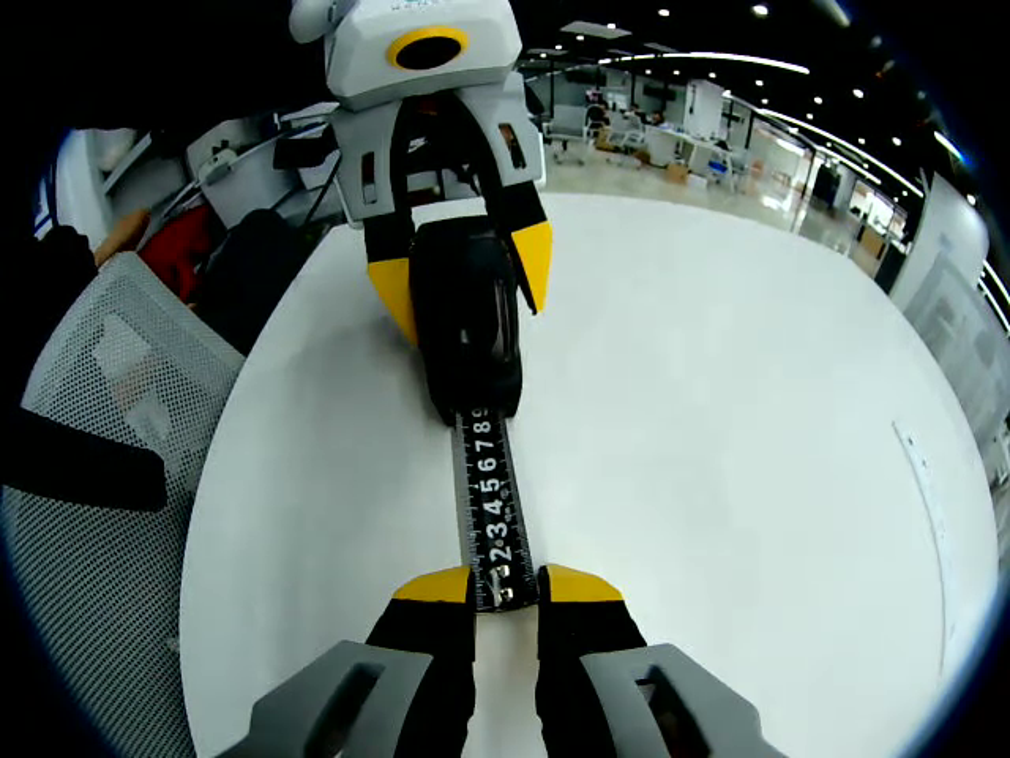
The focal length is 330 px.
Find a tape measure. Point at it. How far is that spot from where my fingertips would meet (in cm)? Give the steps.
Where the fingertips would meet: pixel (518, 555), depth ≈ 12.5 cm
Tape measure: pixel (493, 525), depth ≈ 12.9 cm
Forward = object depth - fingertip depth = 12.9 - 12.5 = 0.4 cm
Right of the fingertips ≈ -1.0 cm
Down from the fingertips ≈ -1.2 cm
Distance = sqrt(forward^2 + right^2 + down^2) = sqrt(0.4^2 + (-1.0)^2 + (-1.2)^2) = 1.6 cm
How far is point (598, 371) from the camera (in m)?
0.193
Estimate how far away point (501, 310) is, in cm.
13.8
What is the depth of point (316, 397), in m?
0.194
